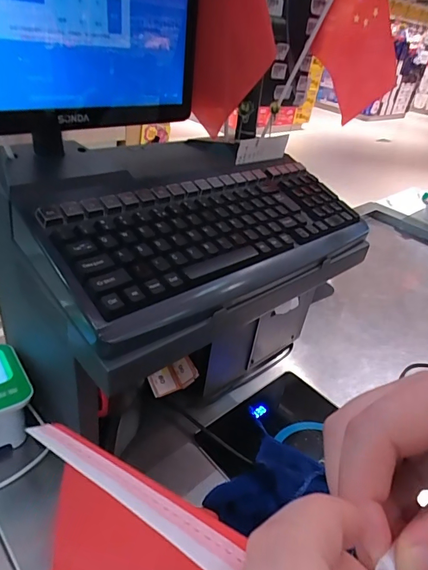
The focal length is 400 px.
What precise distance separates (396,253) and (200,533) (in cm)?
106.3

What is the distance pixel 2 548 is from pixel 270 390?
14.32 inches

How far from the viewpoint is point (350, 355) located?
0.68 meters

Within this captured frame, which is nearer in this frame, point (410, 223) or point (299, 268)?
point (299, 268)

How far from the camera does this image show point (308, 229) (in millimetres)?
453

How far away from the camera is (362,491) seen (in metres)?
0.13

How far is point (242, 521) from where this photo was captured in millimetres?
401

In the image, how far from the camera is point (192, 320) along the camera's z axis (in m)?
0.34

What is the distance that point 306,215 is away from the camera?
475mm

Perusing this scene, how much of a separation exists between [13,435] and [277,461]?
308 millimetres

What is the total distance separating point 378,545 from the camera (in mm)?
121

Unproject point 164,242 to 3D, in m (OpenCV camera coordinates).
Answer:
(-0.044, -0.038, 0.356)

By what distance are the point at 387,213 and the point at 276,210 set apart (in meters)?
0.85

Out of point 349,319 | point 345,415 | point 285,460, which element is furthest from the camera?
point 349,319

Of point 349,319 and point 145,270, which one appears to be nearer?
point 145,270

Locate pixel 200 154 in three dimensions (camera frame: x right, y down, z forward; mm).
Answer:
(-17, -170, 517)

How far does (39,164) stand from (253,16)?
246 millimetres

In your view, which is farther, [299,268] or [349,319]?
[349,319]

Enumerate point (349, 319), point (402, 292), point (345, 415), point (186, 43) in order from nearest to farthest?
1. point (345, 415)
2. point (186, 43)
3. point (349, 319)
4. point (402, 292)

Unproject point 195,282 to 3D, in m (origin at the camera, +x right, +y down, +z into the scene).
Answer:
(-0.016, -0.002, 0.342)

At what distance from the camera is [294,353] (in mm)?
655

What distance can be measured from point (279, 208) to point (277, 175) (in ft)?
0.25

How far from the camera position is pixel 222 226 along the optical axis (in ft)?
1.32
